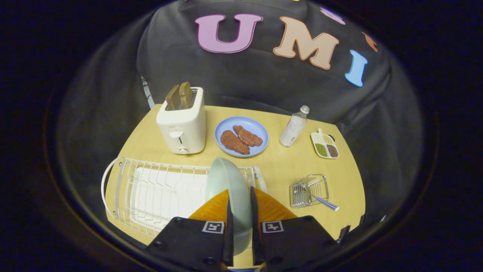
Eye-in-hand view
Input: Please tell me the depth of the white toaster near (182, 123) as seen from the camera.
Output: 27.3 cm
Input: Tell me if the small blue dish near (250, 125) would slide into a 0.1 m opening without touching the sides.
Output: no
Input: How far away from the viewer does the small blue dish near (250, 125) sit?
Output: 50.2 cm
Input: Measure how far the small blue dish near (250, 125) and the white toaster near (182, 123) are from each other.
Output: 29.1 cm
